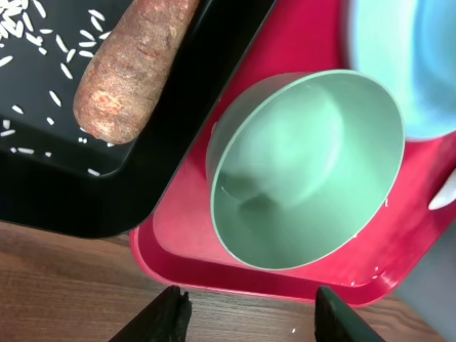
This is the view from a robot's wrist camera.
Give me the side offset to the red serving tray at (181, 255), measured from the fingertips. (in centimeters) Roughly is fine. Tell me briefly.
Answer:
Approximately 5 centimetres left.
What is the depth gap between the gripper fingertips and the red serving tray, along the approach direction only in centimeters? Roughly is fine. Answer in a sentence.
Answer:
I'd say 11 centimetres.
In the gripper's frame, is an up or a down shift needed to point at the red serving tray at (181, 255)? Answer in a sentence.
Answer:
Shift down.
